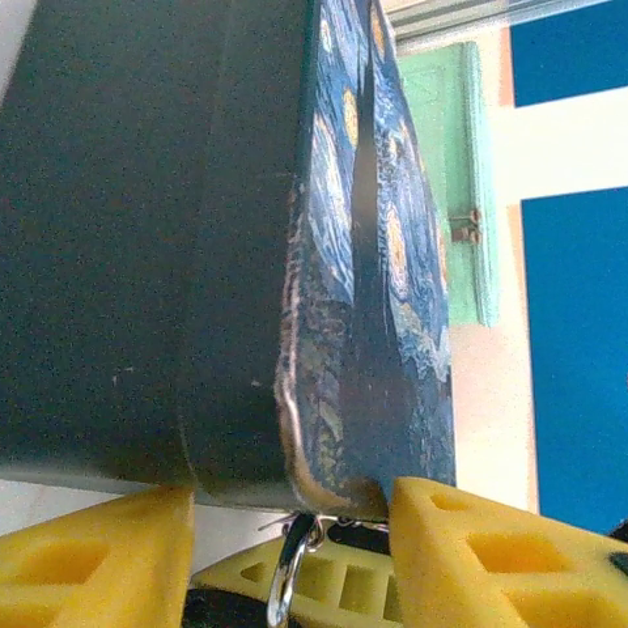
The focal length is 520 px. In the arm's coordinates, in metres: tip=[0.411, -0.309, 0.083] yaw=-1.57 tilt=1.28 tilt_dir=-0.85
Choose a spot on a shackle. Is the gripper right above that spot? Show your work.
Shackle: pixel (285, 582)
Where the gripper would land: (30, 491)
Error right in the picture ~ 0.037 m
Error up in the picture ~ -0.024 m
Picture right, in the arm's axes = (cos(yaw), sin(yaw)) = (cos(-1.57), sin(-1.57)) = (0.001, -1.000)
Picture up, in the arm's axes = (-sin(yaw), cos(yaw)) = (1.000, 0.001)
Move = error right * picture right + error up * picture up = 0.037 * (0.001, -1.000) + (-0.024) * (1.000, 0.001) = (-0.024, -0.037) m
New position = tip + move = (0.411, -0.309) + (-0.024, -0.037) = (0.387, -0.346) m
Length of the move = sqrt((-0.024)**2 + (-0.037)**2) = 0.044 m
Lined up (within 0.02 m)? 0.044 >= 0.02, so no
